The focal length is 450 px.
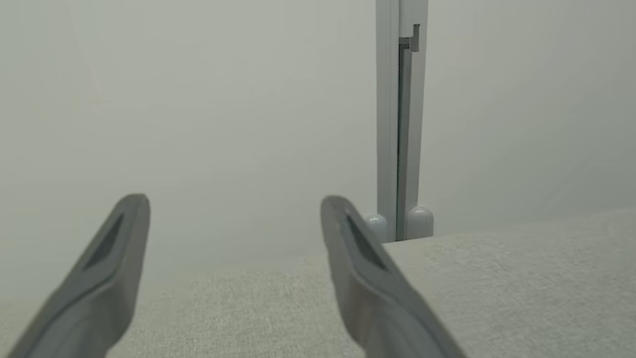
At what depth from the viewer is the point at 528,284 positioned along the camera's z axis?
0.31 metres

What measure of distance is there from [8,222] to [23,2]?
0.29 metres

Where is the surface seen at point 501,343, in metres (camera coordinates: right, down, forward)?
(0.097, 0.088, 0.253)

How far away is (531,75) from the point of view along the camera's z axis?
642 millimetres

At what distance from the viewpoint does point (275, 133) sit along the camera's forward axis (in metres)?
0.59

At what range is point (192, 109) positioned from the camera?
55.0 centimetres

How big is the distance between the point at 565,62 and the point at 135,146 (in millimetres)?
580

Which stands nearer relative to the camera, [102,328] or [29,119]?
[102,328]

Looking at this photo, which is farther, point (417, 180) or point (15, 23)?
point (417, 180)

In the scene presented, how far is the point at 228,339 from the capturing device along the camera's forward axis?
26.5 cm

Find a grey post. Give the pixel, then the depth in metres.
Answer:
(408, 40), 0.595 metres

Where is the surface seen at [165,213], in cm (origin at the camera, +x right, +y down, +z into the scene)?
(-20.9, 4.9, 59.2)

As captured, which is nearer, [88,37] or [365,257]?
[365,257]

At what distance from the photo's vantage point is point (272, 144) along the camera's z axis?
590 mm

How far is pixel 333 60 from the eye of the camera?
56.9 cm

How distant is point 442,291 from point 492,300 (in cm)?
2.9

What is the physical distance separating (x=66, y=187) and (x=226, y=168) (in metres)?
0.21

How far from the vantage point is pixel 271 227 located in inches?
25.03
